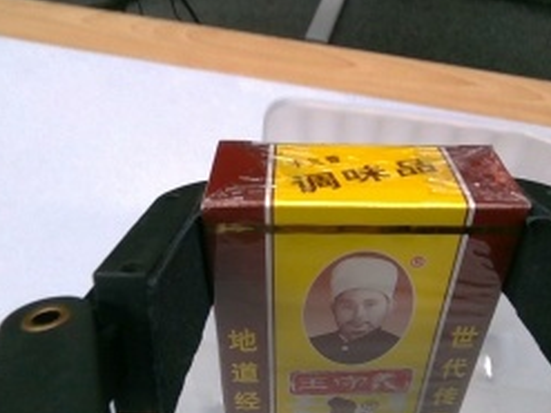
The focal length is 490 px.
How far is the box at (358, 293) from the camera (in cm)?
9.2
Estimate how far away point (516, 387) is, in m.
0.157
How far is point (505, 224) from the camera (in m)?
0.085
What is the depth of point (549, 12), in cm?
163.6
